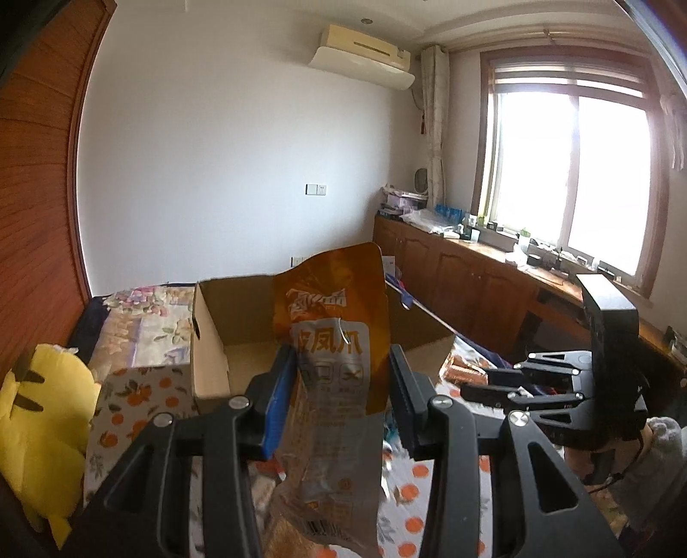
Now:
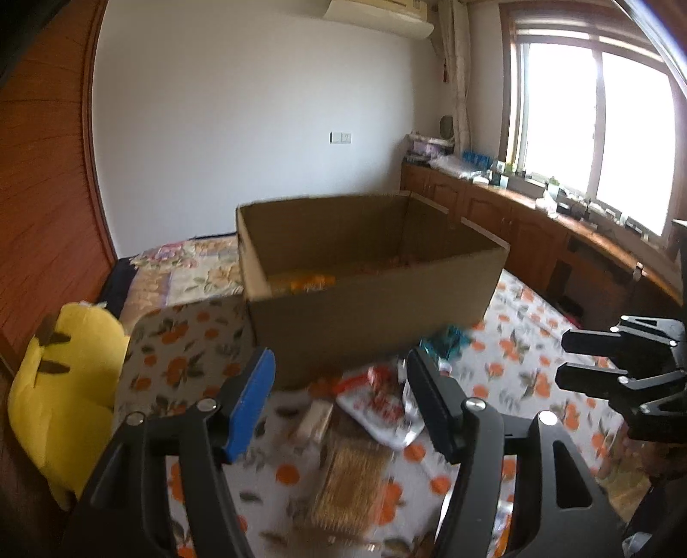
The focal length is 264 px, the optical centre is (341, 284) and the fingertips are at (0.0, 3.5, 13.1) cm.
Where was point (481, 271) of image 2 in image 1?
[427, 357]
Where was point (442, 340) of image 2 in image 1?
[384, 423]
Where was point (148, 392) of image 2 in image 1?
[115, 450]
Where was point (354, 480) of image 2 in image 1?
[291, 546]
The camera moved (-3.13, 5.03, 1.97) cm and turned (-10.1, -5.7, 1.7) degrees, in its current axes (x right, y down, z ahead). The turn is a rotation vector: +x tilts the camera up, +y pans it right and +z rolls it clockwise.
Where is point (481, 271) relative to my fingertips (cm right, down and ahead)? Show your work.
Same point in image 1: (427, 357)
Lens distortion: too large to triangulate
Depth by eye ≈ 27.3 cm
Right of the camera ≈ 16.2 cm
Down from the camera ≈ -1.4 cm
Offset = (right, down, depth) − fingertips = (16.2, -1.4, 27.3) − (0.0, 3.5, 13.1) = (16.2, -4.9, 14.2) cm
Between the fingers? no
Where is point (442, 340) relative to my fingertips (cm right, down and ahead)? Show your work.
Same point in image 1: (384, 423)
Lens distortion: too large to triangulate
Depth by eye ≈ 29.9 cm
Right of the camera ≈ 12.3 cm
Down from the camera ≈ 6.9 cm
Offset = (right, down, depth) − fingertips = (12.3, 6.9, 29.9) − (0.0, 3.5, 13.1) = (12.3, 3.4, 16.8) cm
Between the fingers? no
